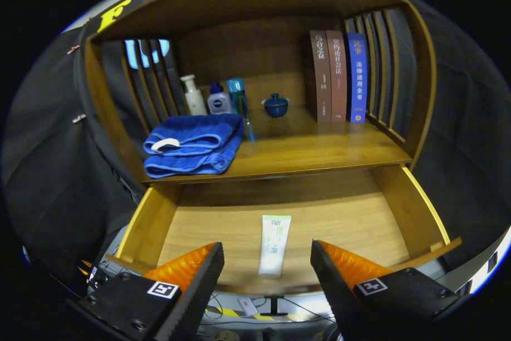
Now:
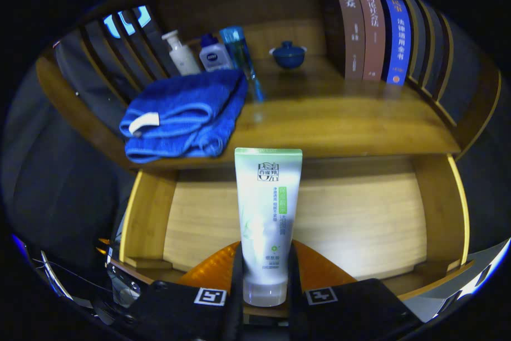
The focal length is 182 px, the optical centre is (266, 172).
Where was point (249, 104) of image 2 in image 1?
[245, 142]
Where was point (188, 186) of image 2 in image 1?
[187, 209]
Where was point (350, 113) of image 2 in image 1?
[319, 145]
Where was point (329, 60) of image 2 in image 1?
[306, 109]
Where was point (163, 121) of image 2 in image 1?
[181, 145]
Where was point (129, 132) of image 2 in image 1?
[151, 150]
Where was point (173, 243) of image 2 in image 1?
[169, 255]
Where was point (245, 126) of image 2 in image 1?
[242, 155]
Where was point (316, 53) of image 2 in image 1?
[297, 104]
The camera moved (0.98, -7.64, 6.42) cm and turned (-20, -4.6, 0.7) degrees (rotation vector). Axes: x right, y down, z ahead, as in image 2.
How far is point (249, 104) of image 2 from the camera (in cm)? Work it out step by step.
Same point in image 1: (245, 142)
Lens distortion: too large to triangulate
Estimated depth ≈ 27.5 cm
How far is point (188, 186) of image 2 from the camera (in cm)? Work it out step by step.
Same point in image 1: (187, 209)
Lens distortion: too large to triangulate
Estimated depth ≈ 34.6 cm
